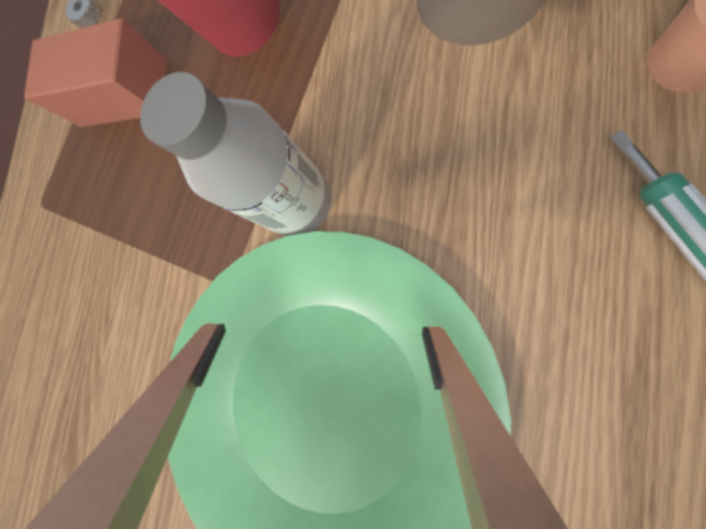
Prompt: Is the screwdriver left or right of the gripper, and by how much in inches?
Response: 6.7 inches to the right.

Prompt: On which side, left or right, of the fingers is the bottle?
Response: Left.

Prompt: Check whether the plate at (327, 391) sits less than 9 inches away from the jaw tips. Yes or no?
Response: Yes.

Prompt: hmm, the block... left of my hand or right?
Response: Left.

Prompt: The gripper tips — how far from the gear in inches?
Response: 15.1 inches.

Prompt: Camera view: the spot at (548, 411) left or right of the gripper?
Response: Right.

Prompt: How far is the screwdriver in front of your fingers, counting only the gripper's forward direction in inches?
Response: 2.2 inches.

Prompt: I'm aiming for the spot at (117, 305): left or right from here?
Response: Left.

